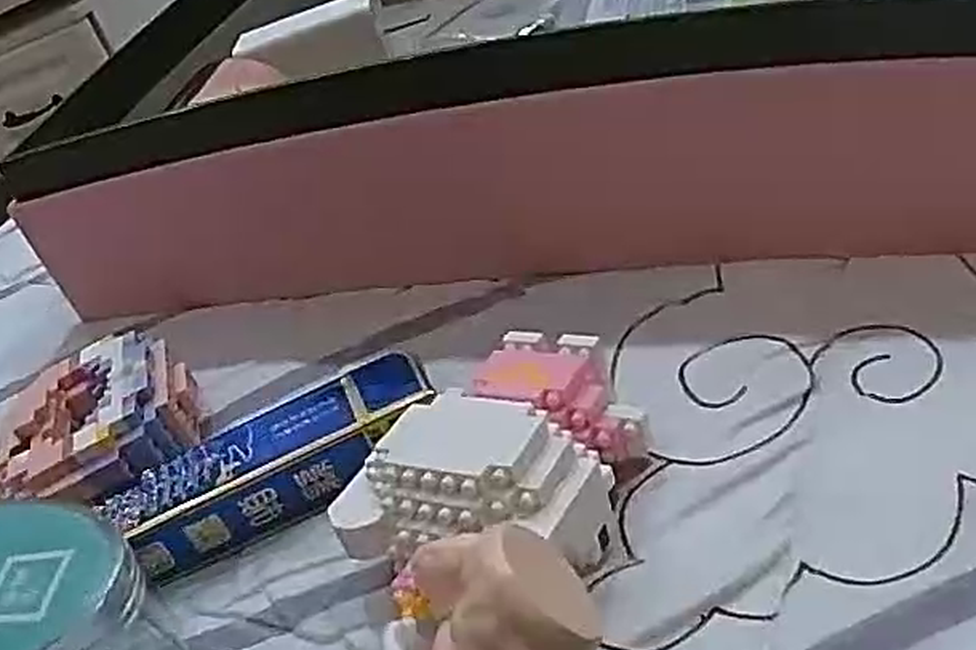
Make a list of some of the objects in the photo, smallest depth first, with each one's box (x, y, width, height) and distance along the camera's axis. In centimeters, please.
- white building block toy: [328, 392, 283, 176]; 15.1 cm
- blue rectangular box: [96, 352, 336, 229]; 18.3 cm

